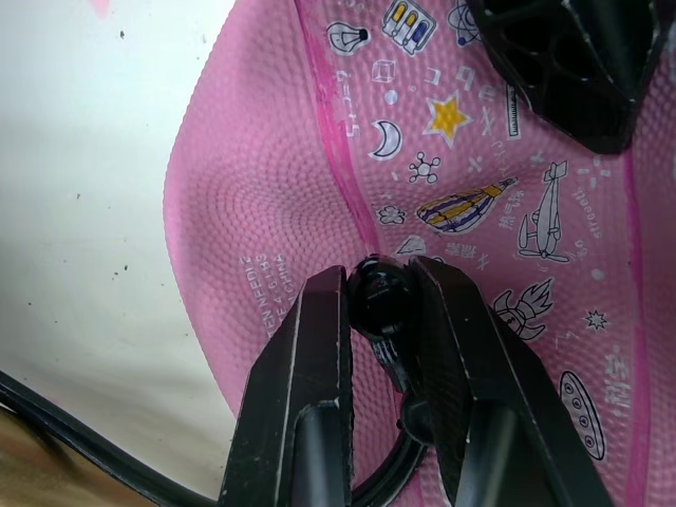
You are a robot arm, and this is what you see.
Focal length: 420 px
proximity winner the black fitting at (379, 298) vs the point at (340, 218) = The black fitting at (379, 298)
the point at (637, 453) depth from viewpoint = 8 cm
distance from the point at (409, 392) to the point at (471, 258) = 4 cm
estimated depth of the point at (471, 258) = 10 cm
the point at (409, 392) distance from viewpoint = 9 cm
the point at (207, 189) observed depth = 11 cm
